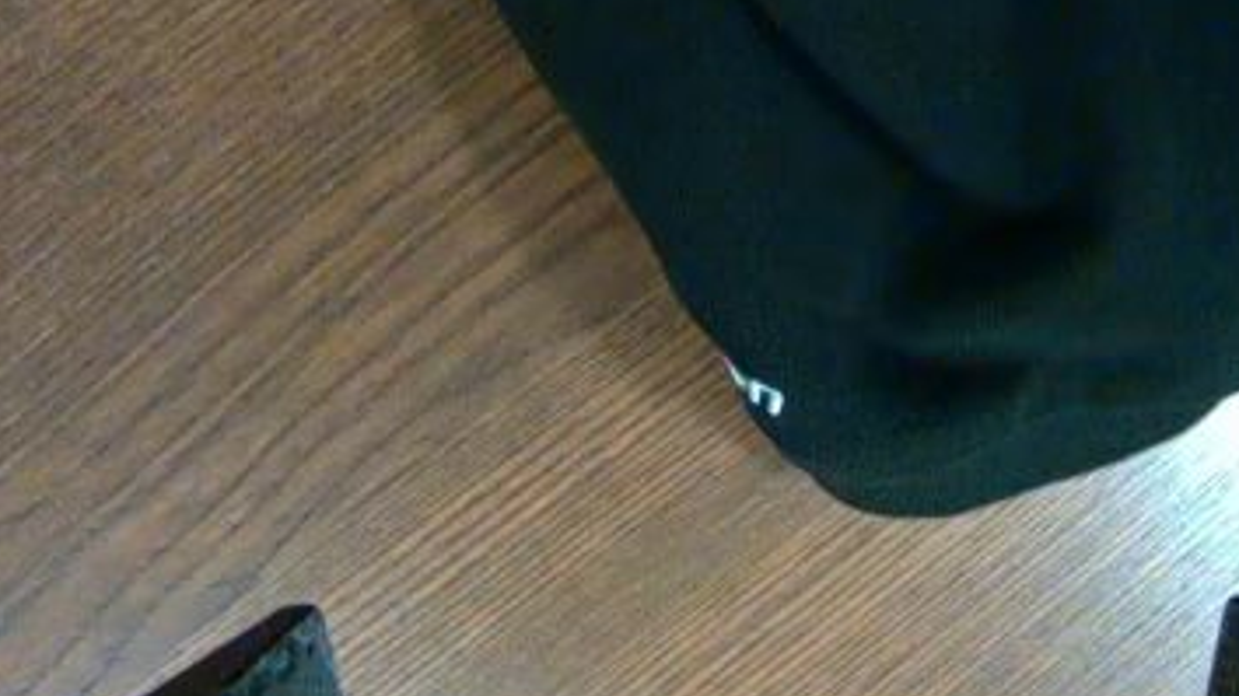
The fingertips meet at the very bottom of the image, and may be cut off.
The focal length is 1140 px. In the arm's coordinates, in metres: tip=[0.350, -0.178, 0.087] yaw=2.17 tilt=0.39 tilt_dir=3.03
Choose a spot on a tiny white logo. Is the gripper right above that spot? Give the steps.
Tiny white logo: pixel (768, 400)
Where the gripper would land: (626, 370)
Offset right in the image ≈ 0.019 m
Offset up in the image ≈ 0.001 m
Image right, in the arm's axes = (cos(yaw), sin(yaw)) = (cos(2.17), sin(2.17)) = (-0.564, 0.826)
Image up, in the arm's axes = (-sin(yaw), cos(yaw)) = (-0.826, -0.564)
Move = offset right × image right + offset up × image up = 0.019 × (-0.564, 0.826) + 0.001 × (-0.826, -0.564) = (-0.012, 0.015) m
New position = tip + move = (0.350, -0.178) + (-0.012, 0.015) = (0.338, -0.163) m
Distance to move = √((-0.012)² + 0.015²) = 0.019 m
Lined up (within 0.02 m)? 0.019 < 0.02, so yes
